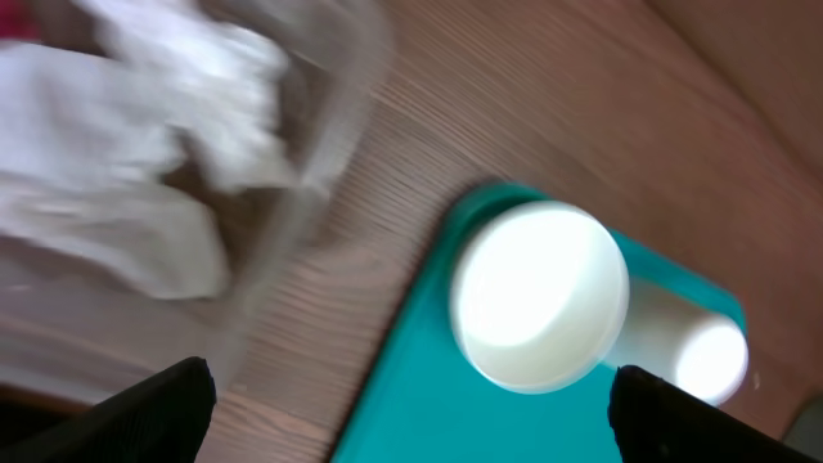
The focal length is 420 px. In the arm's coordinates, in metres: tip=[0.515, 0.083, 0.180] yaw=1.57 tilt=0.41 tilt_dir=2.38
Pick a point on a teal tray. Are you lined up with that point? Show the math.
Teal tray: pixel (432, 417)
Spot straight below the gripper: (330, 240)
Gap right in the picture ≈ 0.072 m
Gap up in the picture ≈ -0.135 m
Picture right, in the arm's axes = (cos(yaw), sin(yaw)) = (cos(1.57), sin(1.57)) = (0.001, 1.000)
Picture up, in the arm's axes = (-sin(yaw), cos(yaw)) = (-1.000, 0.001)
Move = gap right * picture right + gap up * picture up = 0.072 * (0.001, 1.000) + (-0.135) * (-1.000, 0.001) = (0.135, 0.072) m
Goal = tip + move = (0.515, 0.083) + (0.135, 0.072) = (0.650, 0.155) m
Distance to move = sqrt(0.135^2 + 0.072^2) = 0.153 m
Lined up (within 0.02 m)? 0.153 >= 0.02, so no
